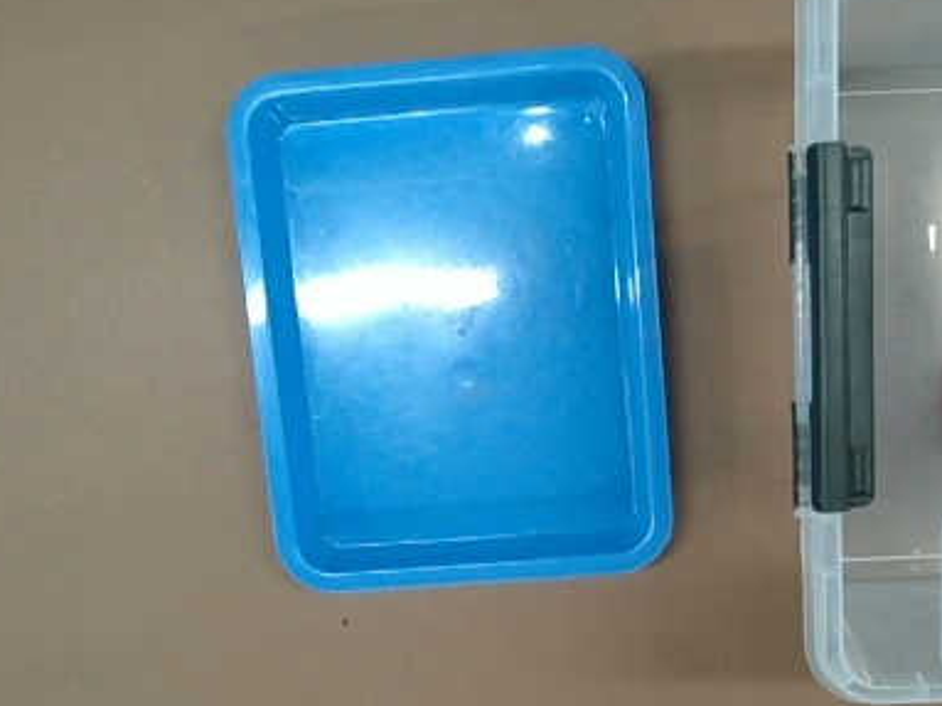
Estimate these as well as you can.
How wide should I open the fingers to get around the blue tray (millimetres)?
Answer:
Width-wise, the blue tray comes in at 262 millimetres.
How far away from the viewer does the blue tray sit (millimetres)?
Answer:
The blue tray has a depth from the camera of 624 millimetres.
